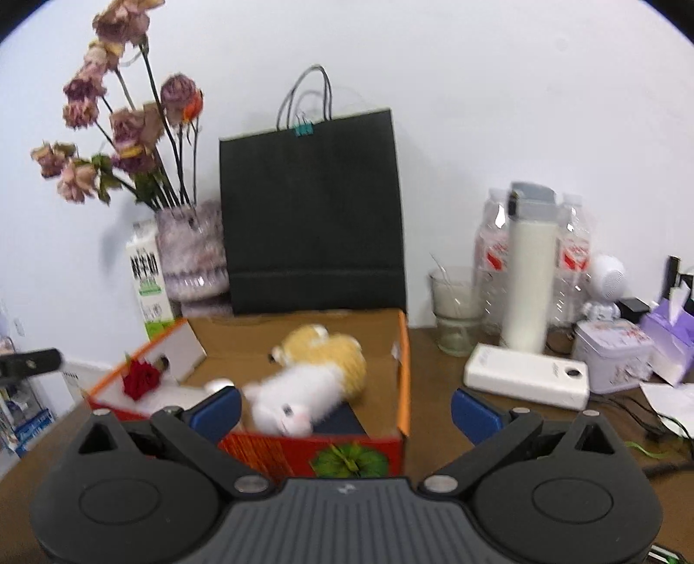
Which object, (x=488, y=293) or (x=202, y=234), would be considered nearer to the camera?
(x=488, y=293)

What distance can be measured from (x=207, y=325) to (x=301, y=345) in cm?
22.0

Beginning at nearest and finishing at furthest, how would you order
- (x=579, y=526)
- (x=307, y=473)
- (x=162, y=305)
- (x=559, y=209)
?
1. (x=579, y=526)
2. (x=307, y=473)
3. (x=559, y=209)
4. (x=162, y=305)

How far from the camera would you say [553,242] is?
322 mm

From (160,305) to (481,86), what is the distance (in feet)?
2.18

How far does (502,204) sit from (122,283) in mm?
820

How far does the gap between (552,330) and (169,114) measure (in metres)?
0.65

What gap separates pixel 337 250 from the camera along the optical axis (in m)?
0.41

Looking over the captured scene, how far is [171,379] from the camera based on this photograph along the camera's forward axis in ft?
1.29

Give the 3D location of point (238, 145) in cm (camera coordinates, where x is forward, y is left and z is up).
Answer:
(39.1, 15.4, 23.5)

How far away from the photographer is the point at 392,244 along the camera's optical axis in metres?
0.39

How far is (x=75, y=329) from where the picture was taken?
756 mm

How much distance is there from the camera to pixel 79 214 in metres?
0.60

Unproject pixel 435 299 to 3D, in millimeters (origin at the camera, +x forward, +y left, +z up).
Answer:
(429, -119, 18)

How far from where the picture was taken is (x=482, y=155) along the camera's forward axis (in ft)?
1.41

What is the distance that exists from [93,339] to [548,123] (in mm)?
1213

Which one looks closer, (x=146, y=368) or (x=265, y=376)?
(x=146, y=368)

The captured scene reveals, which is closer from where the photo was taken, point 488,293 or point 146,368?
point 146,368

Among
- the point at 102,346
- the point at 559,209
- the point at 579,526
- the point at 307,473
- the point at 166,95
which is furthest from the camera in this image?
the point at 102,346

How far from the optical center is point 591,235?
43.3 cm

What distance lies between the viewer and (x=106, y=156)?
15.08 inches

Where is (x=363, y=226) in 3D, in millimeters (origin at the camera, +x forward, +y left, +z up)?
(392, -19, 107)

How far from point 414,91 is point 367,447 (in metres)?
0.49
